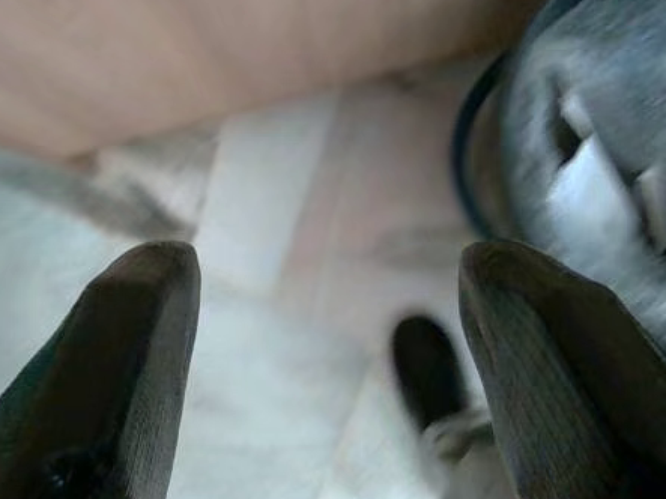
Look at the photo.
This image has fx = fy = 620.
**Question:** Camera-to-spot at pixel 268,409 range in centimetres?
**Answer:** Approximately 68.2 centimetres.

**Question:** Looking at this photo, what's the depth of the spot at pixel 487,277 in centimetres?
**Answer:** About 9.0 centimetres.

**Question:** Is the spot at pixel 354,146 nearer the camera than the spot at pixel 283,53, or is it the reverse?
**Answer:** the spot at pixel 283,53

